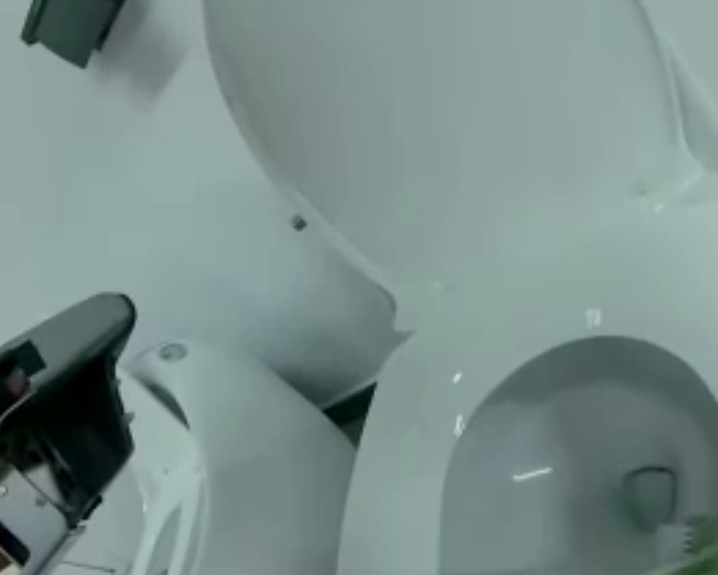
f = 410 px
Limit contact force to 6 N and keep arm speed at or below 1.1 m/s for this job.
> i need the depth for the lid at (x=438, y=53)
32.9 centimeters
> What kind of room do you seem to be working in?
It looks like a bathroom.
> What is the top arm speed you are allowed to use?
1.1 m/s
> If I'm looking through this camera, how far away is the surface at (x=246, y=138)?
43.1 centimeters
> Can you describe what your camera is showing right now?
A pale toilet is seen from above at a tilted angle, with a dark mechanical part at the left edge and a bit of something green in the bottom right corner.
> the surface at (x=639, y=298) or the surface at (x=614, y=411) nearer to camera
the surface at (x=639, y=298)
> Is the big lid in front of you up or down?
Up
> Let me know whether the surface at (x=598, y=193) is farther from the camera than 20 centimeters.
yes
